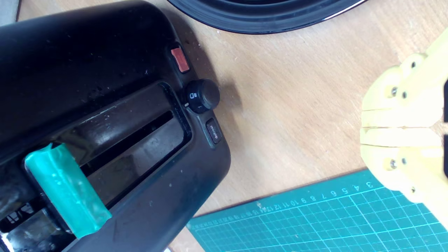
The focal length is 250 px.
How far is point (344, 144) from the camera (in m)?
0.282
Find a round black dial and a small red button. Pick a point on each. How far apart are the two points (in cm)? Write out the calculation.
Round black dial: pixel (202, 96), depth ≈ 28.2 cm
Small red button: pixel (179, 59), depth ≈ 29.4 cm
Offset across the image ≈ 5.0 cm
Depth offset = 29.4 − 28.2 = 1.2 cm
Straight-line distance = √(offset across the image² + depth offset²) = √(5.0² + 1.2²) = 5.1 cm
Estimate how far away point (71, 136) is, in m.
0.195
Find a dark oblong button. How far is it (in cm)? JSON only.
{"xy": [213, 131], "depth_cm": 31.5}
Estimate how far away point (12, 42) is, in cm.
18.0
